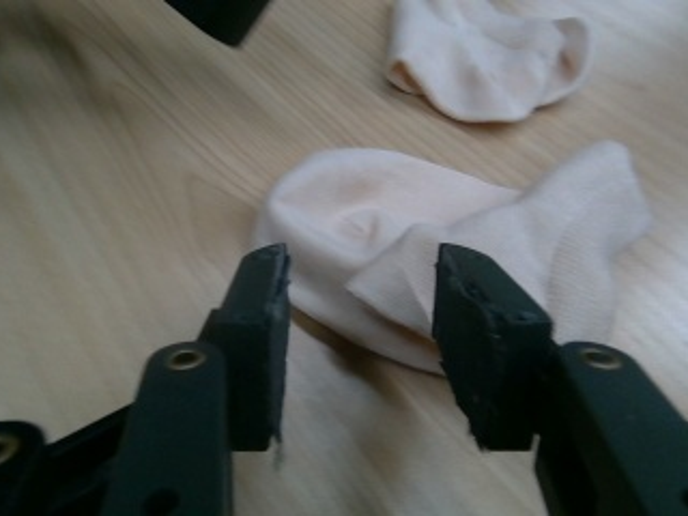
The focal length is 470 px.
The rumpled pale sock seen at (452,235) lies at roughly 10.3 cm from the camera.
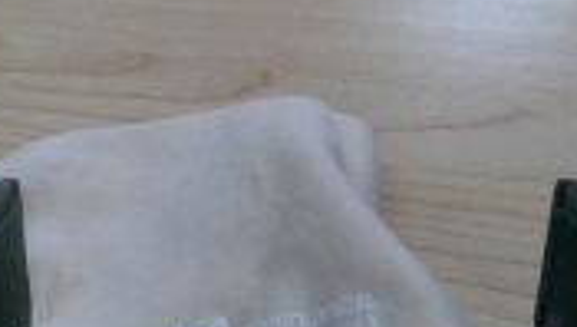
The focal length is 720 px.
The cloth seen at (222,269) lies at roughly 15.5 cm from the camera.
